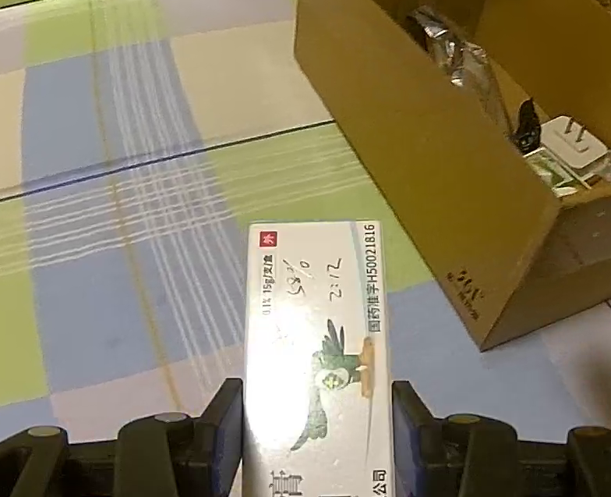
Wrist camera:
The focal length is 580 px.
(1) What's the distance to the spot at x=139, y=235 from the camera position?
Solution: 389mm
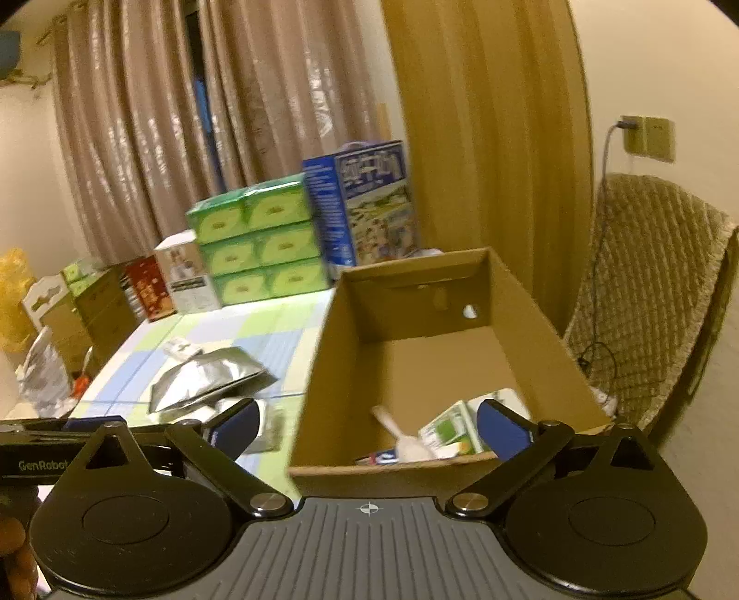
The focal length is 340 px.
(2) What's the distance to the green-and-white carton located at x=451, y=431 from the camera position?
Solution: 294mm
